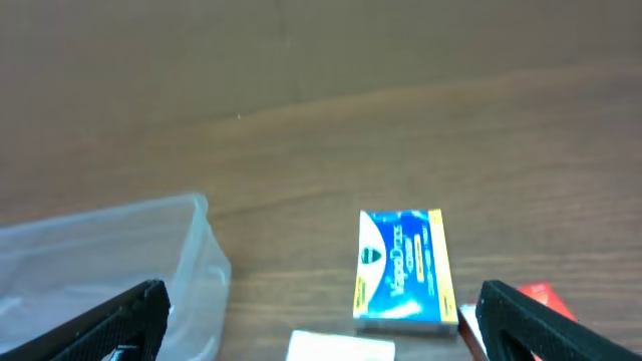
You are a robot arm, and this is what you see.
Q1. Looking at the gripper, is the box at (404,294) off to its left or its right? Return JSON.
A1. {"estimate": "right"}

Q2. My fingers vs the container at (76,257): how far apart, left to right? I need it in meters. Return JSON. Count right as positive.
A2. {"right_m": -0.282}

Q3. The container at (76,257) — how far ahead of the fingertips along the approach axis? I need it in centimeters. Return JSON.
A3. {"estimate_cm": 22.9}

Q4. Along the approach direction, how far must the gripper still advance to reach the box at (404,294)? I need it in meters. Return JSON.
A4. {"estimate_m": 0.132}

